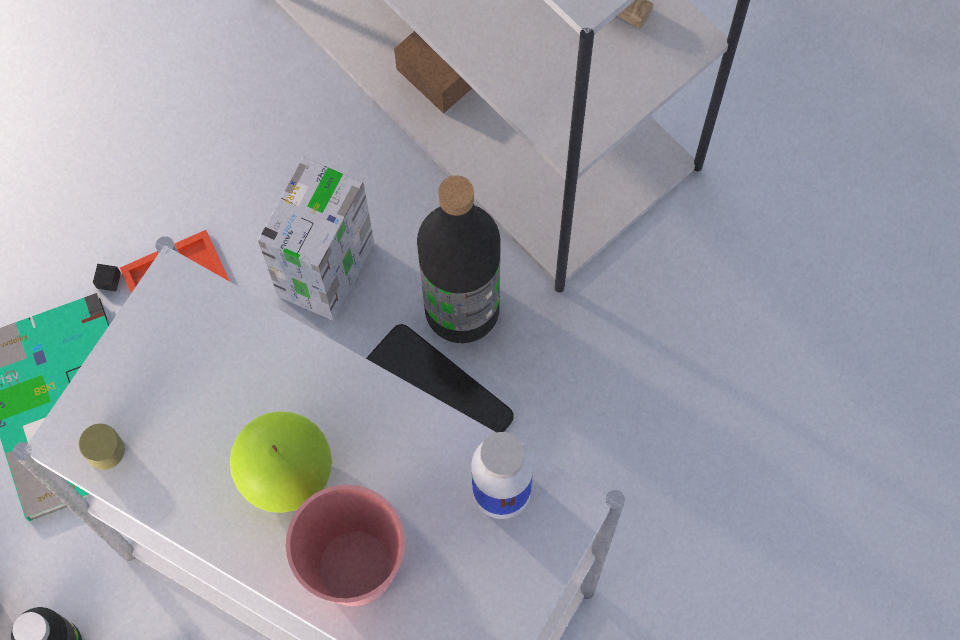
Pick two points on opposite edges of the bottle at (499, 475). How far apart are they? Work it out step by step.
True span ≈ 4.2 cm
Edge pixels: (472, 475), (532, 475)
Span in pixels = 532 - 472 = 60 px
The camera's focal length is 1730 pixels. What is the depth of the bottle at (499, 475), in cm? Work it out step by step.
Distance = focal length × true span / span in pixels = 1730 × 4.2 / 60 = 121.1 cm
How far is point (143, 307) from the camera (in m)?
1.32
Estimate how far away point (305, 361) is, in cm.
131.0
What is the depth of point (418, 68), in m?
1.77
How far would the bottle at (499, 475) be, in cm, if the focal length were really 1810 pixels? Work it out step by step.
Distance = focal length × true span / span in pixels = 1810 × 4.2 / 60 = 126.7 cm
